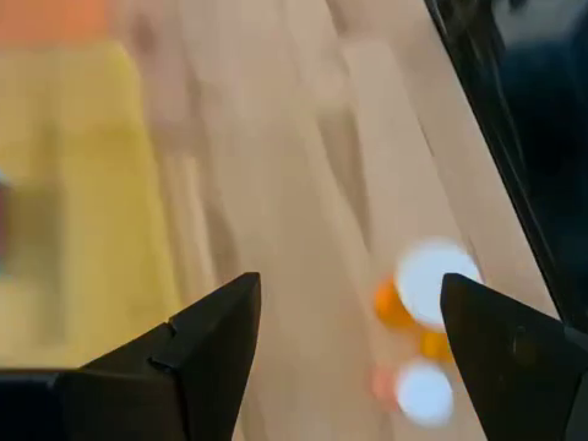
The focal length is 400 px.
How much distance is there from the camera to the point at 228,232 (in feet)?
0.925

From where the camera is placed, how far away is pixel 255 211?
28.9 cm

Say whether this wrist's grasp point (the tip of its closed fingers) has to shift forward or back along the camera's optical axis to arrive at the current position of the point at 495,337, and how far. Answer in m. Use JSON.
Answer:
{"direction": "back", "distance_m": 0.032}

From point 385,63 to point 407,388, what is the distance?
273 millimetres

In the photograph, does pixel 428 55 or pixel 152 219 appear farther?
pixel 428 55

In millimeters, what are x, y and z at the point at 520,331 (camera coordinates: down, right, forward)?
(20, 41, 69)

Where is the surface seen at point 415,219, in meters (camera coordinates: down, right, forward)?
(0.000, 0.094, 0.299)

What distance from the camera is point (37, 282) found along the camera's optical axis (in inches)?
10.20

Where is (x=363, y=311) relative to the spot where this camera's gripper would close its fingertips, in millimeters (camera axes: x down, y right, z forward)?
(43, 30, 162)

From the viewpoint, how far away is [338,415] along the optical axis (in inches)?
9.71

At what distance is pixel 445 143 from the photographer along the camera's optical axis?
1.067ft

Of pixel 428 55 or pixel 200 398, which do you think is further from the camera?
pixel 428 55

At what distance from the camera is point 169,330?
0.237 ft

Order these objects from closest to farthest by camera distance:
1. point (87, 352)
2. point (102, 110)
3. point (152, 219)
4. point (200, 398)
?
1. point (200, 398)
2. point (87, 352)
3. point (152, 219)
4. point (102, 110)

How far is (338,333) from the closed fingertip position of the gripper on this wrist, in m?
0.166

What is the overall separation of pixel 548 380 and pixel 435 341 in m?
0.212

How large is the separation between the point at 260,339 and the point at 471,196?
197mm

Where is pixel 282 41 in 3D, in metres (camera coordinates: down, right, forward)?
(-0.156, -0.010, 0.346)

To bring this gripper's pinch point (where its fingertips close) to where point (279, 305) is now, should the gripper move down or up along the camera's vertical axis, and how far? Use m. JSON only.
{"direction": "down", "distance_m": 0.037}

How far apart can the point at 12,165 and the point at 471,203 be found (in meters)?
0.336

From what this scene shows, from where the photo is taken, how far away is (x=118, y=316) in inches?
10.08

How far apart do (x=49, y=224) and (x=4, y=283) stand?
0.044m

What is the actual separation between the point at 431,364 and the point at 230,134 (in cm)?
22.2

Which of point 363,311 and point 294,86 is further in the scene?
point 294,86

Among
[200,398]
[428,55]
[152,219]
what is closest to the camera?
[200,398]

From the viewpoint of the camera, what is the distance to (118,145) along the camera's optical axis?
297 millimetres

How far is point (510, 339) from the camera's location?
0.071 metres
